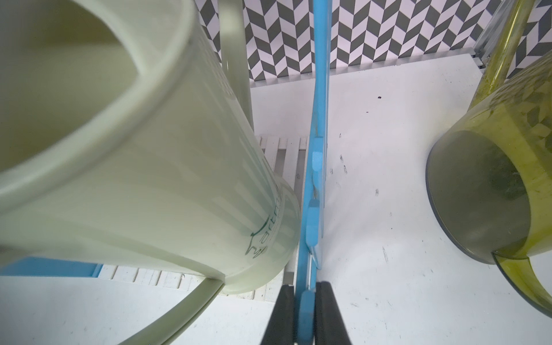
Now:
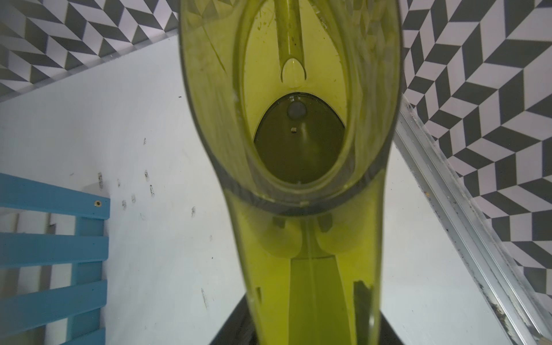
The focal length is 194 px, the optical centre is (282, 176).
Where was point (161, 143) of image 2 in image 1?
[352, 139]
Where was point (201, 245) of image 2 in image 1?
[383, 217]
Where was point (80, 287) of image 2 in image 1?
hidden
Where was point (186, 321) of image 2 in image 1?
[370, 264]
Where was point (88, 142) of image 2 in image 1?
[298, 124]
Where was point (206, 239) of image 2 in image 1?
[387, 214]
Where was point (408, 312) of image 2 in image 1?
out of view
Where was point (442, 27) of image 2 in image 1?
out of view
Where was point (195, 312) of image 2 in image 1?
[377, 261]
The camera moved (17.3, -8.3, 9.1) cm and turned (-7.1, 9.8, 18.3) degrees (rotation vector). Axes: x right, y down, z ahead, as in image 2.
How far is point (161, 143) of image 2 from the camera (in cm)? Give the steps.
Same point in image 1: (352, 139)
Lens distortion: small
Without the rotation = (352, 139) rotated by (7.1, -9.8, -18.3) degrees = (300, 101)
Parallax in x = 300 − 161 = 139 px
Pixels from centre = 300 − 282 = 18 px
Depth = (focal length × move right − pixels from centre × move ahead) / parallax = (194 × 17.3 − 18 × 9.1) / 139 = (3356.2 − 163.8) / 139 = 3192.4 / 139 = 23.0 cm
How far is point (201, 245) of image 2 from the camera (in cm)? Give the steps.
Same point in image 1: (383, 217)
Lens distortion: small
Without the rotation = (383, 217) rotated by (7.1, -9.8, -18.3) degrees = (347, 165)
Parallax in x = 347 − 201 = 146 px
Pixels from centre = 347 − 282 = 65 px
Depth = (focal length × move right − pixels from centre × move ahead) / parallax = (194 × 17.3 − 65 × 9.1) / 146 = (3356.2 − 591.5) / 146 = 2764.7 / 146 = 18.9 cm
